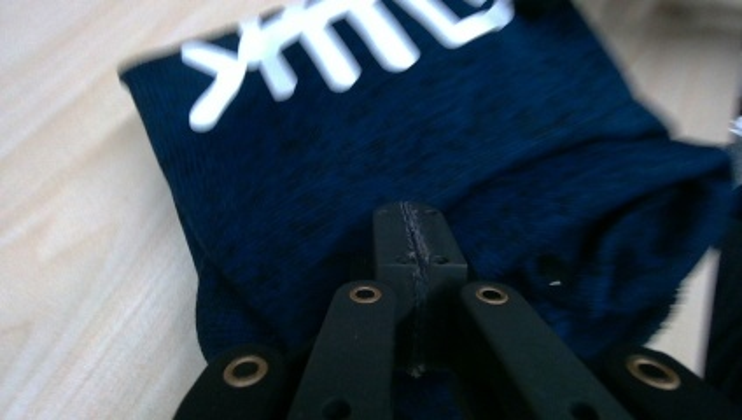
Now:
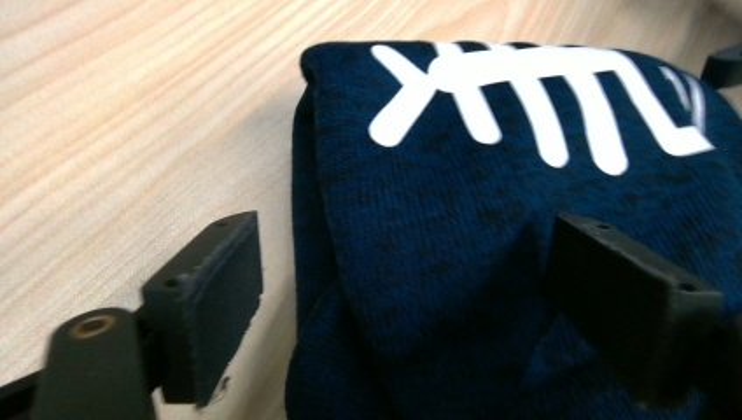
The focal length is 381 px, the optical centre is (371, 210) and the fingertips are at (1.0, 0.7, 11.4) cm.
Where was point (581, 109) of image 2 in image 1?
[367, 32]
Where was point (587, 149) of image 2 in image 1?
[374, 61]
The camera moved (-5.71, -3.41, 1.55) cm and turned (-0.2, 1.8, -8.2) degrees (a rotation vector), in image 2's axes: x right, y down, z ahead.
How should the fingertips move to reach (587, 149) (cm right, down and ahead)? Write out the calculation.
Match in image 1: (374, 61)
Lens distortion: small
Corrected for the turn = (374, 61) rotated by (0.2, -1.8, 8.2) degrees = (383, 61)
Disparity in x = 383 − 587 = -204 px
Pixels from centre = 383 − 371 = 12 px
Depth = (focal length × move right − pixels from centre × move ahead) / disparity = (381 × (-5.71) − 12 × 1.55) / (-204) = (-2175.51 − 18.6) / (-204) = -2194.11 / (-204) = 10.8 cm
Right of the camera = (x − centre x) × depth / focal length = (587 − 371) × 10.8 / 381 = 6.1 cm
Down from the camera = (y − centre y) × depth / focal length = (149 − 210) × 10.8 / 381 = -1.7 cm
From the fingertips = (right, down, depth) − fingertips = (6.1, -1.7, 10.8) − (1.0, 0.7, 11.4) = (5.1, -2.4, -0.6) cm
Would the fingertips close on that exact spot? no
